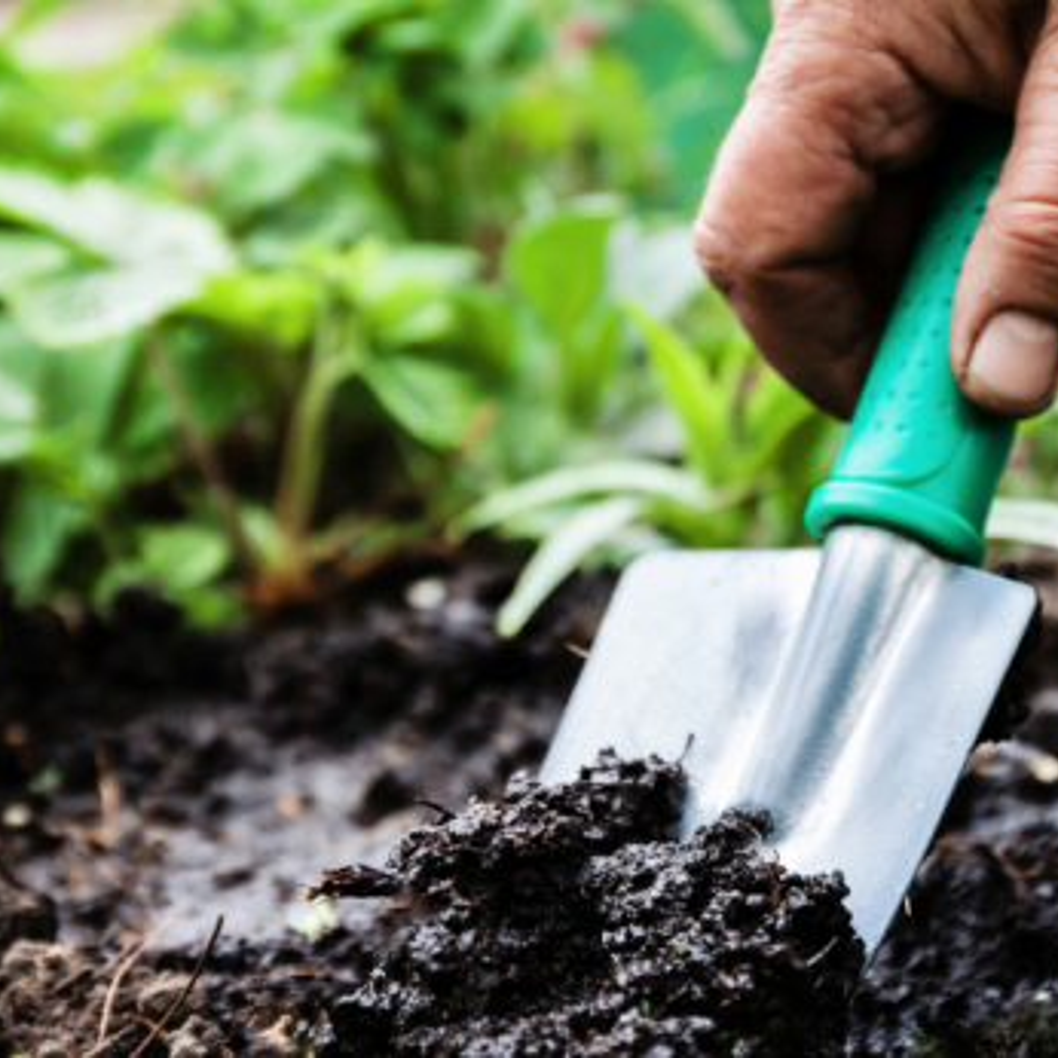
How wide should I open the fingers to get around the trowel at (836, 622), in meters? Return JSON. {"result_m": 0.067}
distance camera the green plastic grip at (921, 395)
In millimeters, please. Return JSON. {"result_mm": 305}
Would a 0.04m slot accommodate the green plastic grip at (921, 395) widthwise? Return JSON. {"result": true}
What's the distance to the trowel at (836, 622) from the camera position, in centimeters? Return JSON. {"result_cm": 29.5}
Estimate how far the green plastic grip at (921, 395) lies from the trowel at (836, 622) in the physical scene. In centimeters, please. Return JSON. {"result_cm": 4.6}
